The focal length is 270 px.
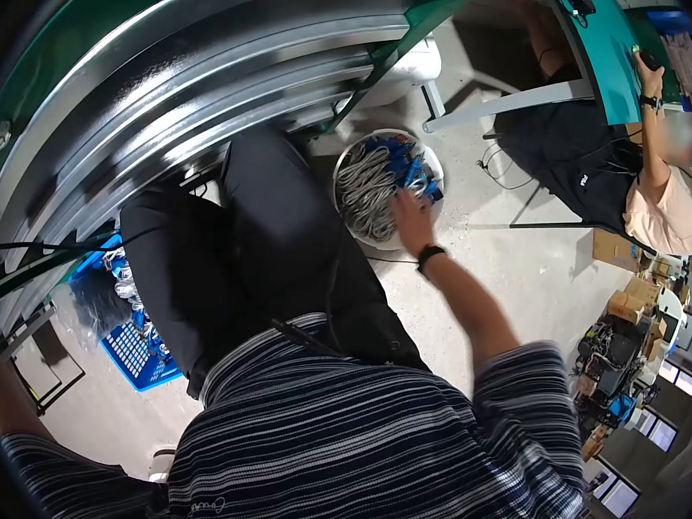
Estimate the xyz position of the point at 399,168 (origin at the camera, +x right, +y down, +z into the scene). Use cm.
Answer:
(12.4, -21.7, 59.4)

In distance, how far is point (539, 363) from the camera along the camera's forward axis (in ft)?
0.716

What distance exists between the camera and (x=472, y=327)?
364 millimetres

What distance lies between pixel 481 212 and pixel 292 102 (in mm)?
1008

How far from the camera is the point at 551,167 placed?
723 mm

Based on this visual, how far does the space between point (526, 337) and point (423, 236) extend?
1405 millimetres

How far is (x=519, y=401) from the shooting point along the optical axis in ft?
0.627

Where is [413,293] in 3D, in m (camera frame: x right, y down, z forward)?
(0.284, 0.143, 1.094)

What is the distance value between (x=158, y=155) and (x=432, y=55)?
0.634 meters

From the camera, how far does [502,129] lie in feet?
3.000

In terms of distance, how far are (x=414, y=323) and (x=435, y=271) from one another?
0.732m

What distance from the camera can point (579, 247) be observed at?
1.365 m

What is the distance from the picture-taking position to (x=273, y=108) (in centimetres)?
35.9

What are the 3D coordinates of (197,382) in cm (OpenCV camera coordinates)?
(-24.6, 19.7, 35.0)

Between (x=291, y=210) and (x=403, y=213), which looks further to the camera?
(x=403, y=213)

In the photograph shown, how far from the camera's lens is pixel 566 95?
1.070ft

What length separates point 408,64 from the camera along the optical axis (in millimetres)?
506

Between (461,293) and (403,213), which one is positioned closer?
(461,293)

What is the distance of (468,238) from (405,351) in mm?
875

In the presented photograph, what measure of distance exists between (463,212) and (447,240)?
0.486 ft
